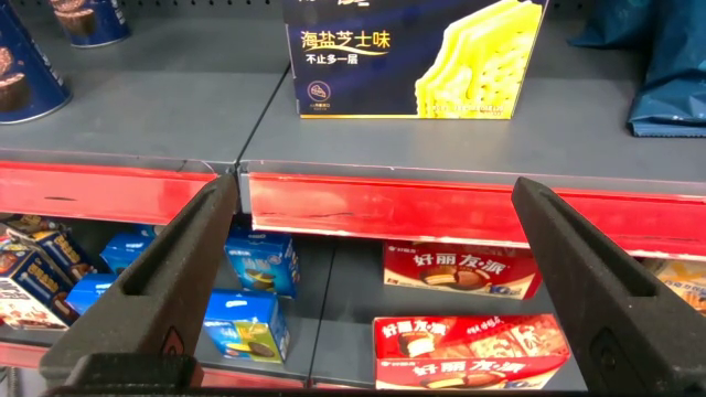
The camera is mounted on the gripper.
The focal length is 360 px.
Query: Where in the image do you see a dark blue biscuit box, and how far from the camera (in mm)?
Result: x=414, y=55, 276mm
